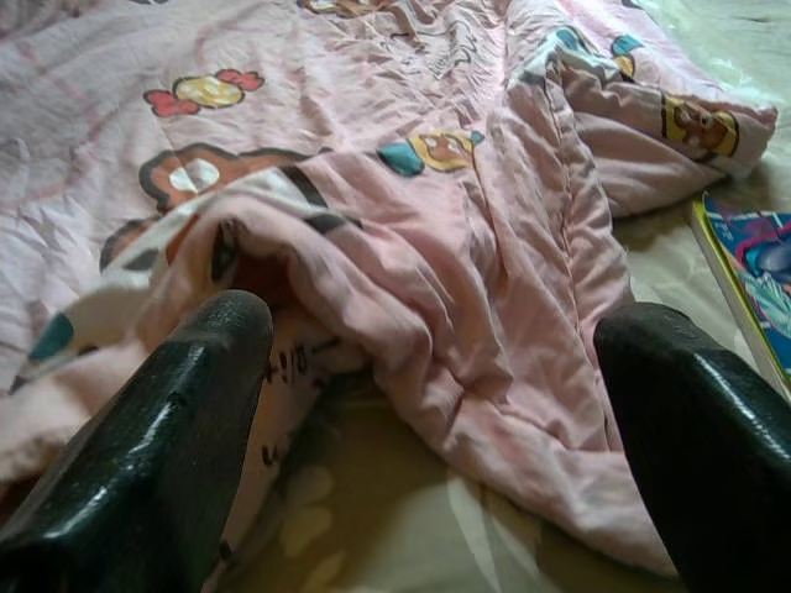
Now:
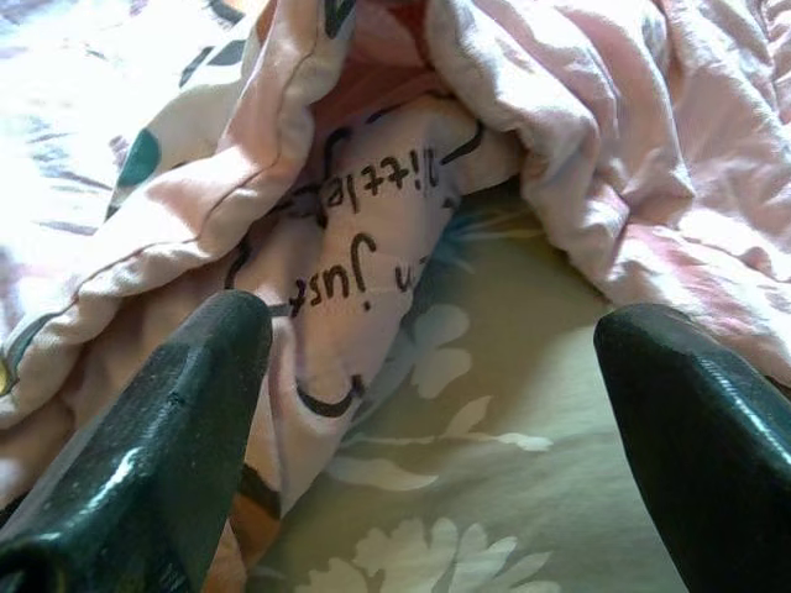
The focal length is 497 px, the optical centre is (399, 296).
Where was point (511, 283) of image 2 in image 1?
[369, 449]
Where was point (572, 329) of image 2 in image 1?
[415, 491]
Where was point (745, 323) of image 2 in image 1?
[543, 487]
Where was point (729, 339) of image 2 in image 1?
[531, 501]
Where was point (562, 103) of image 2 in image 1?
[397, 321]
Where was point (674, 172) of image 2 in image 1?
[495, 360]
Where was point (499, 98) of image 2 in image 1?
[346, 323]
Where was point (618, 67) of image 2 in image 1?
[452, 281]
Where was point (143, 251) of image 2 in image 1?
[43, 438]
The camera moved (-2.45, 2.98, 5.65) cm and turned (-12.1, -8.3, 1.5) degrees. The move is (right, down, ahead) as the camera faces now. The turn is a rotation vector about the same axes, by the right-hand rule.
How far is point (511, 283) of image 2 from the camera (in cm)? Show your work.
In image 1: (369, 449)
Lens distortion: small
With the camera's turn undone = (369, 449) rotated by (12.1, 8.3, -1.5) degrees = (444, 339)
Shift in x = 444 - 511 = -67 px
Pixels from centre = 444 - 399 = 45 px
Depth = (focal length × move right - pixels from centre × move ahead) / shift = (497 × (-2.45) - 45 × 5.65) / (-67) = (-1217.65 - 254.25) / (-67) = -1471.9 / (-67) = 22.0 cm
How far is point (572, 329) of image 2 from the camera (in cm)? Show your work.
In image 1: (415, 491)
Lens distortion: small
With the camera's turn undone = (415, 491) rotated by (12.1, 8.3, -1.5) degrees = (489, 378)
Shift in x = 489 - 572 = -83 px
Pixels from centre = 489 - 399 = 90 px
Depth = (focal length × move right - pixels from centre × move ahead) / shift = (497 × (-2.45) - 90 × 5.65) / (-83) = (-1217.65 - 508.5) / (-83) = -1726.15 / (-83) = 20.8 cm
